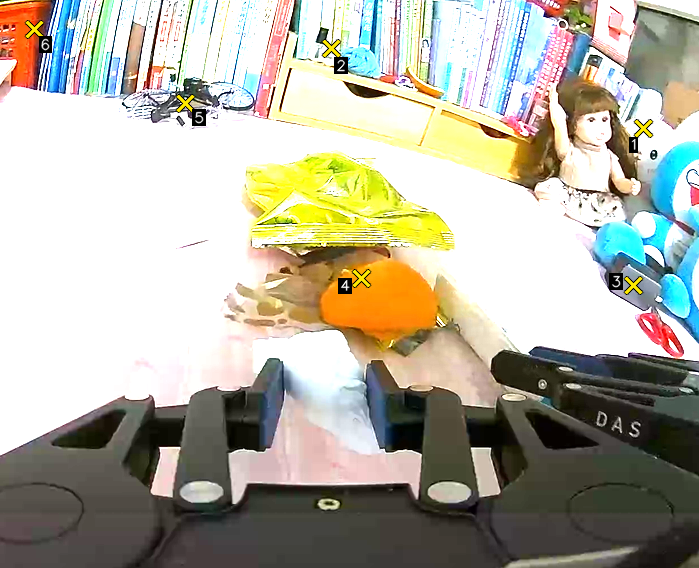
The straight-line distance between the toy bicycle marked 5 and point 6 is 0.27 meters.
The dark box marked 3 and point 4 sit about 0.39 meters from each other.
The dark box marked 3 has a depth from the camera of 0.43 meters.
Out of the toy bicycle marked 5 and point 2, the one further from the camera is point 2.
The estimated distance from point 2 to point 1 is 0.56 meters.
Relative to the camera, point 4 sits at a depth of 0.23 meters.
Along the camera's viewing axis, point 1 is 0.58 meters out.
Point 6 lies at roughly 0.38 meters from the camera.
